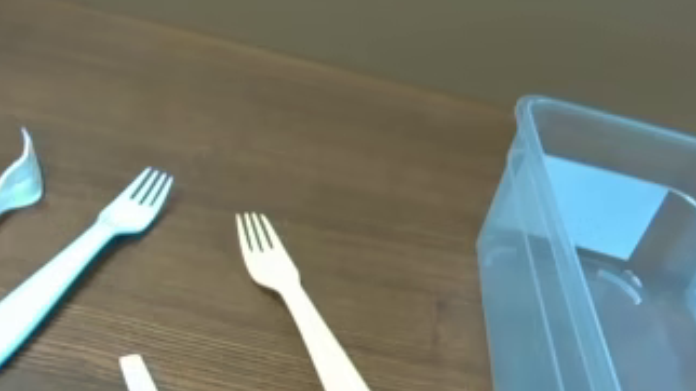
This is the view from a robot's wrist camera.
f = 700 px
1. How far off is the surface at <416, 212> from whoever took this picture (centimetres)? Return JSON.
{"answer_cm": 46.1}
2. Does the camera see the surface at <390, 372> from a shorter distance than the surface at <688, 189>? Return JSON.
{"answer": true}
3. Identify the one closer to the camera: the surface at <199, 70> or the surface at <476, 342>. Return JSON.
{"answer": "surface at <476, 342>"}
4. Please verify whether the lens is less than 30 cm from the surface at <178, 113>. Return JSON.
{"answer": false}
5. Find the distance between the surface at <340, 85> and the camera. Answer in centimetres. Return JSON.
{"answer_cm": 59.3}
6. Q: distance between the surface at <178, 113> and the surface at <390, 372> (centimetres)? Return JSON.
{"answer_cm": 25.0}
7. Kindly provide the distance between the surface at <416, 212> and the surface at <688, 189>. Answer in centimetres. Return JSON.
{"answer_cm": 16.5}
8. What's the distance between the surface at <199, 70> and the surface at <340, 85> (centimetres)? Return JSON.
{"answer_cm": 11.8}
